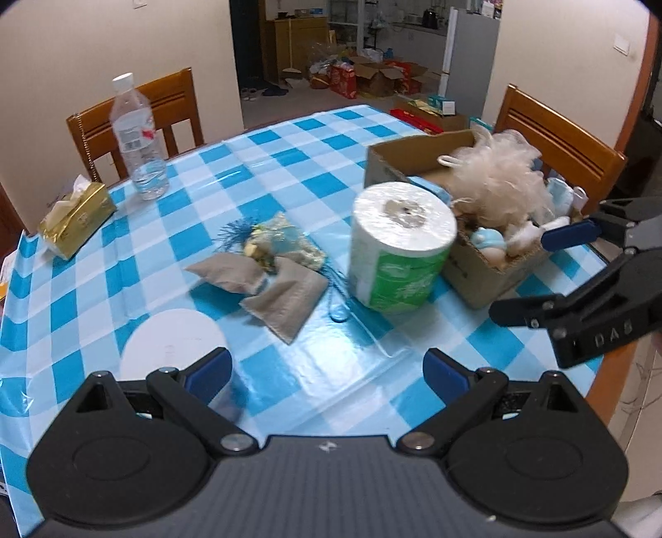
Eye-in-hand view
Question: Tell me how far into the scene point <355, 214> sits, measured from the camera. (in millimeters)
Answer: 277

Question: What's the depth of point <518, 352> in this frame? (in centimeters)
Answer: 29.4

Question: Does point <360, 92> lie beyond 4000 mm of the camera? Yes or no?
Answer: No

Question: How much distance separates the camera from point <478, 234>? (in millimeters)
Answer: 333

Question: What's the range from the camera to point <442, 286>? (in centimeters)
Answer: 35.2

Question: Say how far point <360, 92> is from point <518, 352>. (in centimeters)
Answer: 337.1

